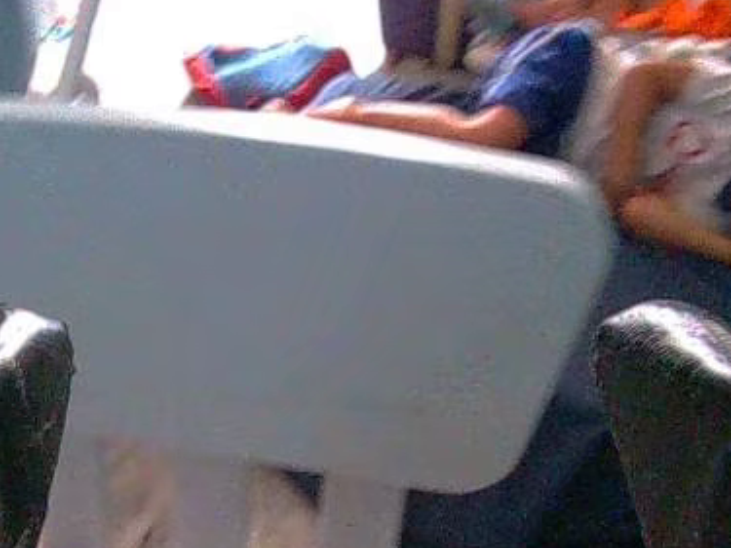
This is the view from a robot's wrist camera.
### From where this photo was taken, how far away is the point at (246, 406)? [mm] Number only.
424

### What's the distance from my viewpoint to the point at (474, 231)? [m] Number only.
0.367

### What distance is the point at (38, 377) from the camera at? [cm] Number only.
8.6

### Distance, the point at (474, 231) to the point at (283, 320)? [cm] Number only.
10.4

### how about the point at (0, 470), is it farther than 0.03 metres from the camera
Yep.

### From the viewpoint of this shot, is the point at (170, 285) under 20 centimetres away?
Nope.

